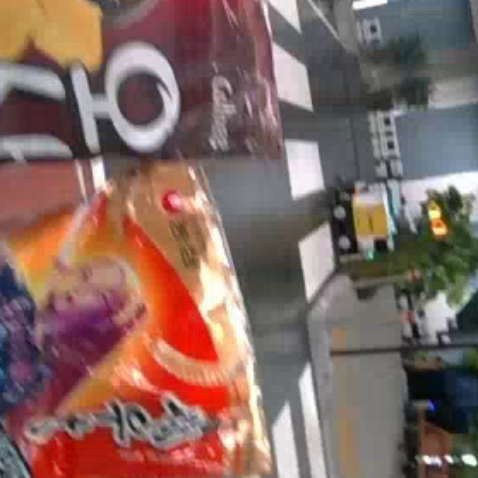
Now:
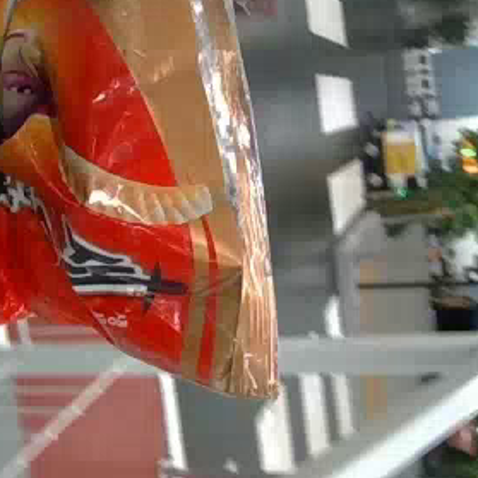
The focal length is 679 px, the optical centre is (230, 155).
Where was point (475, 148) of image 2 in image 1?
[441, 209]
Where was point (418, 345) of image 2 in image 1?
out of view
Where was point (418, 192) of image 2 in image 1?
[387, 254]
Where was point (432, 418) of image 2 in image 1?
out of view
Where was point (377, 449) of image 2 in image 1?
out of view
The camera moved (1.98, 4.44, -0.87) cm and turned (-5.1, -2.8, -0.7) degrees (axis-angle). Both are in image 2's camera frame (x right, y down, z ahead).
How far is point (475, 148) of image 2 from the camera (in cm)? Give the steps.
In image 1: (441, 209)
Lens distortion: small
Corrected for the turn = (441, 209) rotated by (5.1, 2.8, 0.7) degrees = (477, 152)
Parallax in y = 152 − 148 = 4 px, too small to triangulate
Depth by eye ≈ 718.7 cm
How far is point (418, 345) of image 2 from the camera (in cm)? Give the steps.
In image 1: out of view, so can't triangulate
Depth by eye ≈ 35.0 cm
